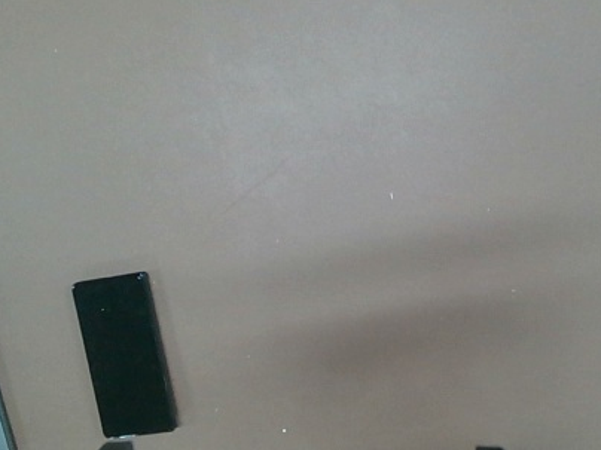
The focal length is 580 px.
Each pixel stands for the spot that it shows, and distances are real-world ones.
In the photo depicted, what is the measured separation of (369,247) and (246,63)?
0.20 meters

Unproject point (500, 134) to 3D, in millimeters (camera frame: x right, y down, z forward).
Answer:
(180, -82, 509)

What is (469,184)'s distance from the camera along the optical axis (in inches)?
20.32

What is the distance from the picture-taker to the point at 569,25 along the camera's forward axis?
0.49 meters

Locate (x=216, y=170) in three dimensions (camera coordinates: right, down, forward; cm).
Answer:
(-7.6, -5.0, 53.8)

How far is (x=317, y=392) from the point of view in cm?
55.1

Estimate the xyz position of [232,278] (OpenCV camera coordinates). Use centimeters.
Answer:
(-6.3, 5.1, 54.7)

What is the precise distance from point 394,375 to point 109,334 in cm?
27.6

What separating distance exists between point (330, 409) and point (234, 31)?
1.188 feet

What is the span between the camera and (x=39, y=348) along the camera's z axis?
574 mm

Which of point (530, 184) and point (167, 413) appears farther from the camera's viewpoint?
point (167, 413)

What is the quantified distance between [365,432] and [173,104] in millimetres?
359

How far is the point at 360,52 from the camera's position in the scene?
0.51 metres

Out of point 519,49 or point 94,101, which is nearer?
point 519,49

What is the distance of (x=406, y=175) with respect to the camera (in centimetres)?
52.1

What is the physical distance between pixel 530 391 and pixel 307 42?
387 mm

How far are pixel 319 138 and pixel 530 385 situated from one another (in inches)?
12.14

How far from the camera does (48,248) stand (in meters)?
0.56

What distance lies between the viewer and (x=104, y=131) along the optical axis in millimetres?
545

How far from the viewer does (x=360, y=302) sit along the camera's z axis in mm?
537
